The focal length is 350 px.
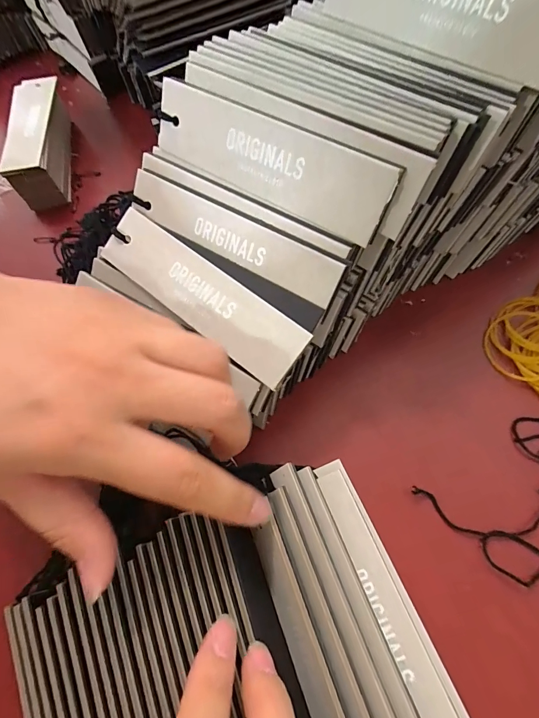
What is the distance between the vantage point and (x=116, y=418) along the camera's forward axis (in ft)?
0.380

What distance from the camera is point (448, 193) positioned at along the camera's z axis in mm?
161

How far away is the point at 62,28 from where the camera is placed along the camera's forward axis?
33.9cm

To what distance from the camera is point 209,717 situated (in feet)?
0.356

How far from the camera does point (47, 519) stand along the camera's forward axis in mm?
123

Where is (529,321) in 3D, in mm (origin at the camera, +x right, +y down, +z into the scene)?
(162, -23, 220)

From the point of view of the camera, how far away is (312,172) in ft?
0.497

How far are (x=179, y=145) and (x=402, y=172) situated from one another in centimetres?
11.7

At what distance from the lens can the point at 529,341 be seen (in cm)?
21.2

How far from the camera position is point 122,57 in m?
0.311

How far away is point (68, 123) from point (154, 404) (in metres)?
0.384

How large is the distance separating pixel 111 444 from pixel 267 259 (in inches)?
4.22

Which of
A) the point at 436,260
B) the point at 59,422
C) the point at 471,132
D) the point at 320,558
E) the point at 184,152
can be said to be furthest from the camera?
the point at 436,260

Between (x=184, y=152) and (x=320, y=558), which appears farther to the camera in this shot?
(x=184, y=152)

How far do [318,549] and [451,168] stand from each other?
0.580ft

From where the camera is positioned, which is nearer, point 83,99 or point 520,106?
point 520,106

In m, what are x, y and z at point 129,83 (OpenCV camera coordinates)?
(-0.138, -0.272, 0.348)

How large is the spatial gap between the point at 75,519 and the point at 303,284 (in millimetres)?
131

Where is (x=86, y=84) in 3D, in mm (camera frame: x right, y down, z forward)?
(-202, -303, 390)

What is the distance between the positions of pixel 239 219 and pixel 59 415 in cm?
11.7

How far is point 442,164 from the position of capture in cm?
14.7

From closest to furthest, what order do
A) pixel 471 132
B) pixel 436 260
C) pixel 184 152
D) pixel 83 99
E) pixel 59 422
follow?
pixel 59 422 → pixel 471 132 → pixel 184 152 → pixel 436 260 → pixel 83 99

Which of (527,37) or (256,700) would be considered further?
(527,37)
